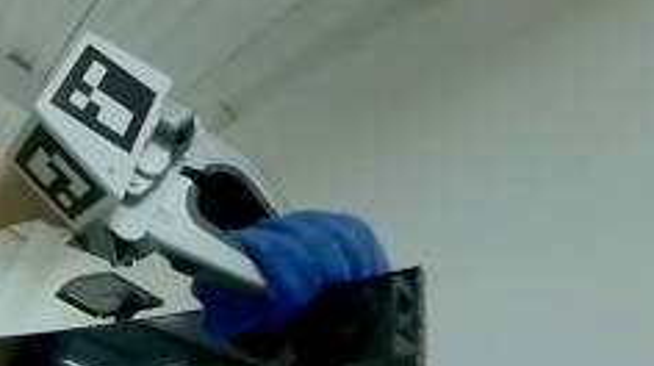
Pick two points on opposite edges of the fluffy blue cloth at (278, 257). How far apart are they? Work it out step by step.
Real span ≈ 6.3 cm
Edge pixels: (261, 223), (304, 310)
Apparent span = √((304 − 261)² + (310 − 223)²) = 97 px
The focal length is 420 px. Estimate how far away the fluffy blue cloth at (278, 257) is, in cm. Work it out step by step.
Depth = focal length × real span / apparent span = 420 × 6.3 / 97 = 27.3 cm
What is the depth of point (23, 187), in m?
0.25
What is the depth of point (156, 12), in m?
1.50
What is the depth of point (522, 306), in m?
0.57
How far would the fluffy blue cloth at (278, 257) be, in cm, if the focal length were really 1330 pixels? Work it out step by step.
Depth = focal length × real span / apparent span = 1330 × 6.3 / 97 = 86.4 cm
